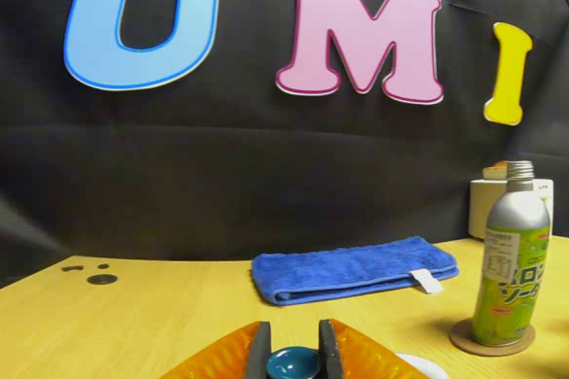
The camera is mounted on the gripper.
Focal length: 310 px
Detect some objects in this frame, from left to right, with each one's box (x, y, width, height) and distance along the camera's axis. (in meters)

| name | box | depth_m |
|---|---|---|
| blue towel | [251, 236, 207, 69] | 0.449 |
| round coaster | [450, 319, 86, 38] | 0.256 |
| white box | [468, 178, 86, 61] | 0.677 |
| green bottle | [472, 161, 80, 185] | 0.199 |
| yellow letter I | [484, 22, 48, 103] | 0.649 |

